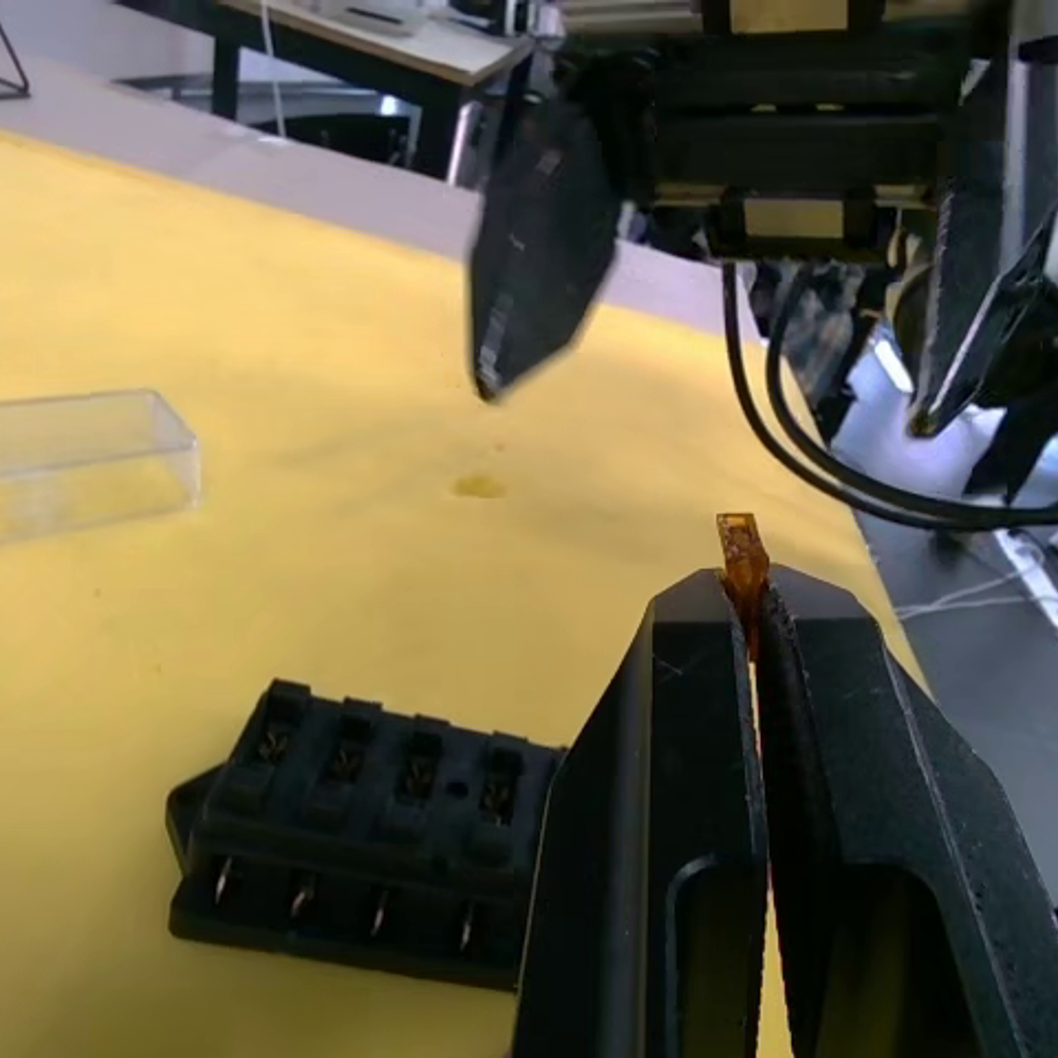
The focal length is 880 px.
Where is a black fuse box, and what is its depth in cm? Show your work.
Position in the image: (362, 836)
Endpoints: (328, 959), (378, 706)
Size in the image = sqrt((378 - 328)^2 + (959 - 706)^2) = 258 px
Actual size ≈ 4.9 cm
Distance from the camera = focal length * actual size / size in the image = 880 * 4.9 / 258 = 16.7 cm
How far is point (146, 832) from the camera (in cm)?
18.2
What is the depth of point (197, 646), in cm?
22.4
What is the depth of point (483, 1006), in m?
0.17
